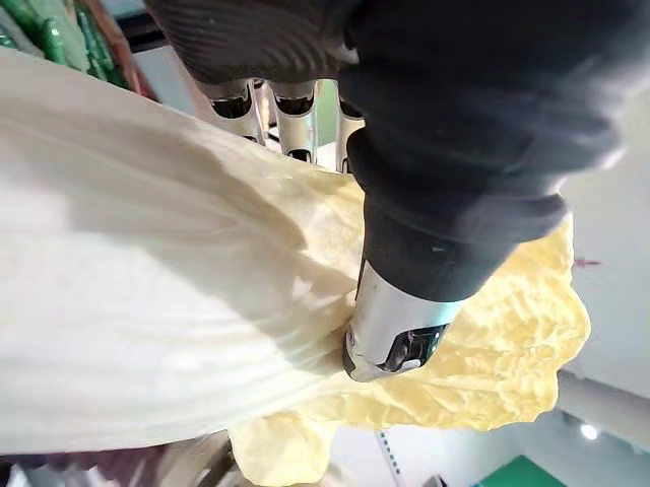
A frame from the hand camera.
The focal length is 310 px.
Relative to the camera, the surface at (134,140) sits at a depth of 0.113 m.
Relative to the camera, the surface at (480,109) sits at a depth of 0.046 m.
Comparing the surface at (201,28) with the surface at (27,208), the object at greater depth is the surface at (27,208).
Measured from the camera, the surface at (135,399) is 0.105 m away.
